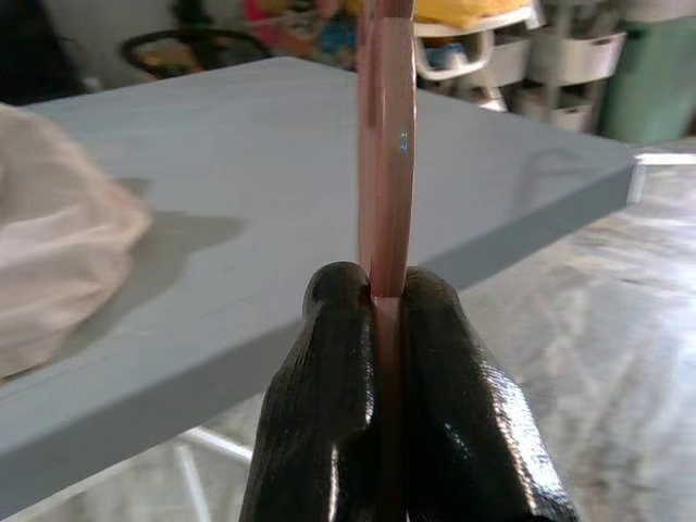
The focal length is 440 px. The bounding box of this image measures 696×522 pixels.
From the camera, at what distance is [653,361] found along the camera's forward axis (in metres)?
1.061

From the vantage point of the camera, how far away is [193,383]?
0.238 metres

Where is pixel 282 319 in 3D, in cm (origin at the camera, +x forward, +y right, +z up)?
(26.4, -4.2, -3.5)

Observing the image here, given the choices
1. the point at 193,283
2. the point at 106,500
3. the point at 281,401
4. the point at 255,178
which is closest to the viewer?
the point at 281,401

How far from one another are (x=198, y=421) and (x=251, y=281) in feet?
0.301

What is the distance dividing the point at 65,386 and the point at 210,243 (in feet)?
0.450

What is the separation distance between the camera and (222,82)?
2.736 feet

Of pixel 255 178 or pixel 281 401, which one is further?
pixel 255 178

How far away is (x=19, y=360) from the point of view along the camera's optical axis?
230 mm

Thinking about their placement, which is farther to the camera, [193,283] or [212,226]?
[212,226]

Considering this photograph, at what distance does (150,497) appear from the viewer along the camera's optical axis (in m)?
0.915

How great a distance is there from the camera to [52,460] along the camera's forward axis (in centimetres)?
21.2

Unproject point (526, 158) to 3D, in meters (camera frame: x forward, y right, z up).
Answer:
(0.401, 0.158, 0.092)

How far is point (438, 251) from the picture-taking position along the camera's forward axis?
306mm

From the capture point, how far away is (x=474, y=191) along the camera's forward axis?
364 mm

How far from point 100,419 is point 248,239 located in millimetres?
155

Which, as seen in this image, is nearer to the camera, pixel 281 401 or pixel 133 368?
pixel 281 401

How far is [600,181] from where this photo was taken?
0.357 m

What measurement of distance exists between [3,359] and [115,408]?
2.56 inches

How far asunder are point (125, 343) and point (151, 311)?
1.05 inches

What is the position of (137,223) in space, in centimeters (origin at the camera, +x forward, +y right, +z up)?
(29.9, -14.6, 2.5)

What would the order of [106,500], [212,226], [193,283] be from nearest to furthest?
[193,283] < [212,226] < [106,500]

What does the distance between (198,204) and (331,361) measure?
0.352 metres
